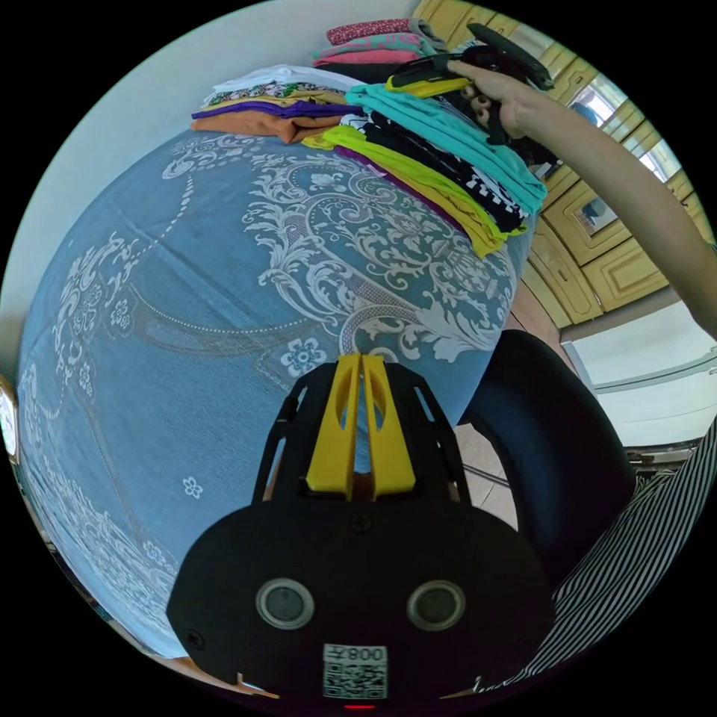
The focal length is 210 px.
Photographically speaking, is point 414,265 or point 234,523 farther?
point 414,265

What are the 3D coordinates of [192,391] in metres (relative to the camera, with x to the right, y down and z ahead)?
(-0.210, 0.032, 0.210)

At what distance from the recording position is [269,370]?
8.96 inches

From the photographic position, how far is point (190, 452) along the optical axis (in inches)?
7.69

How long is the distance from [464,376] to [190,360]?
36.0 cm

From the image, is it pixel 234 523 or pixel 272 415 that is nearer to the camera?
pixel 234 523

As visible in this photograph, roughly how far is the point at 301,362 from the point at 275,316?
0.067 m

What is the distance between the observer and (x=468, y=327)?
0.280 meters

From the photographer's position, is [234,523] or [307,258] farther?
[307,258]

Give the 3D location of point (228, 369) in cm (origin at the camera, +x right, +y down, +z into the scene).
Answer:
(-15.7, 0.4, 22.0)

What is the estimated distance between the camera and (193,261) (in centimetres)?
22.4

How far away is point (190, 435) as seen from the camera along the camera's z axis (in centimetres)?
20.0

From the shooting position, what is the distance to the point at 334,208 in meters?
0.280

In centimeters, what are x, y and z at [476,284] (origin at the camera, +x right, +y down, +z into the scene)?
(18.7, -13.3, 29.8)

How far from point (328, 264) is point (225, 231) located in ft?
0.581

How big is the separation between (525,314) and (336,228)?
1707 mm

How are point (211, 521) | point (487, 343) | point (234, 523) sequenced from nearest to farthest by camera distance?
point (234, 523), point (211, 521), point (487, 343)

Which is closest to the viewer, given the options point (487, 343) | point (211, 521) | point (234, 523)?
point (234, 523)

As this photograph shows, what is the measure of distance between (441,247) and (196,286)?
37.4 cm

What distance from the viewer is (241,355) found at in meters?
0.225

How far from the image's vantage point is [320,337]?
243 millimetres

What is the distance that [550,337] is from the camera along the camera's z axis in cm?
136.4

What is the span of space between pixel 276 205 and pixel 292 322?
0.698ft
